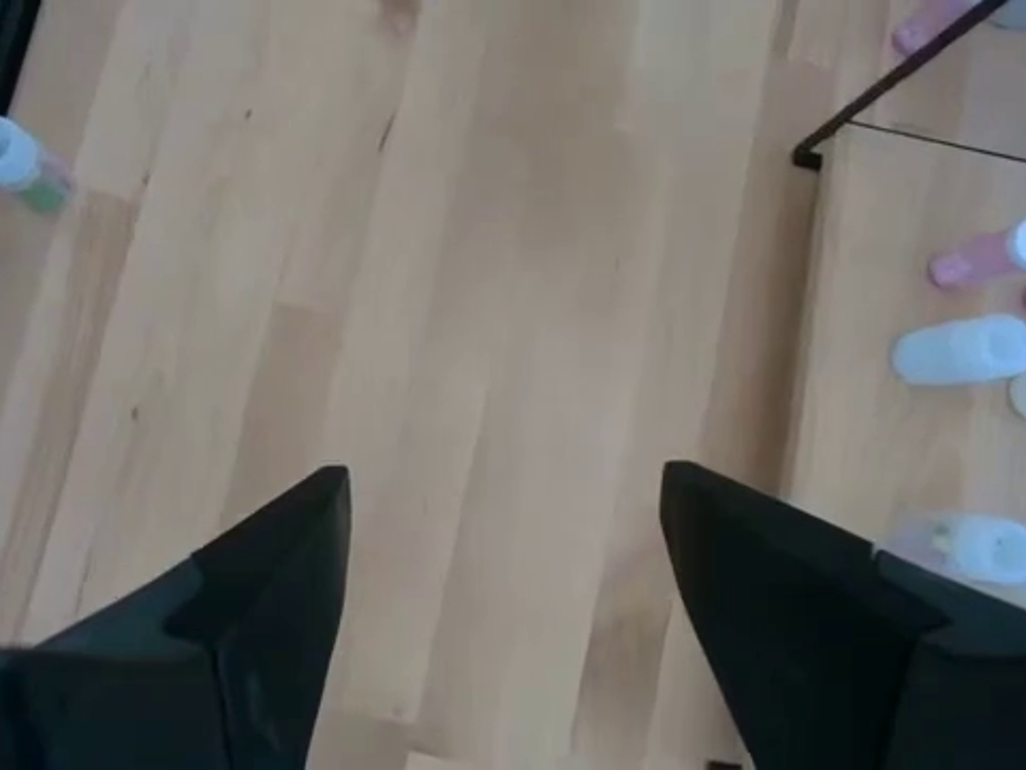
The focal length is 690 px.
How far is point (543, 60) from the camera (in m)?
0.464
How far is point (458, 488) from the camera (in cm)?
42.9
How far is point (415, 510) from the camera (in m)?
0.425
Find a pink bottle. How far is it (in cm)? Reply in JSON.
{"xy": [1024, 247], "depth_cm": 35.5}
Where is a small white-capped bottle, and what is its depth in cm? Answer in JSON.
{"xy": [977, 349], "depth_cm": 35.3}
